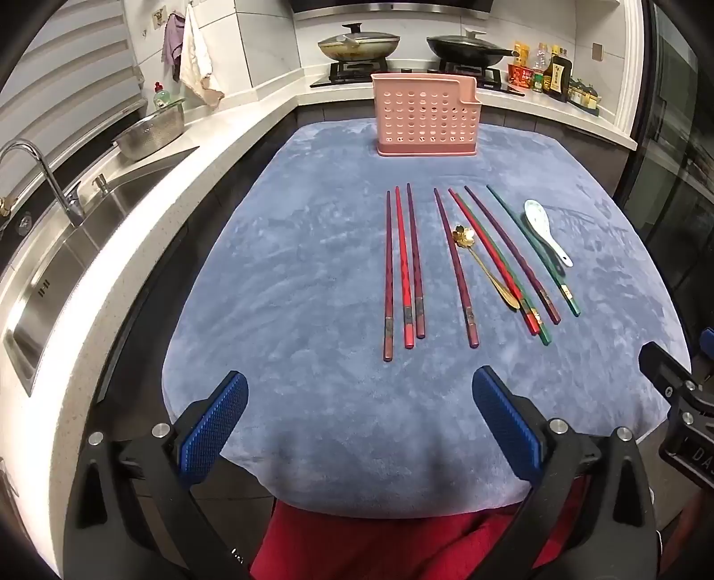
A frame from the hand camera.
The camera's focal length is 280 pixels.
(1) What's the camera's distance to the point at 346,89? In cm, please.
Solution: approx. 67.5 cm
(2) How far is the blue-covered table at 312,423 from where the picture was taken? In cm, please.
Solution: approx. 19.9 cm
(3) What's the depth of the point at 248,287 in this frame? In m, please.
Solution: approx. 0.289 m
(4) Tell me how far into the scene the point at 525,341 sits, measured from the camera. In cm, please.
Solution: approx. 21.8 cm
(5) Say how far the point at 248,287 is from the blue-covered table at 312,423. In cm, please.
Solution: approx. 16.5 cm
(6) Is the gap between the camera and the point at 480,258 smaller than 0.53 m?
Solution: yes
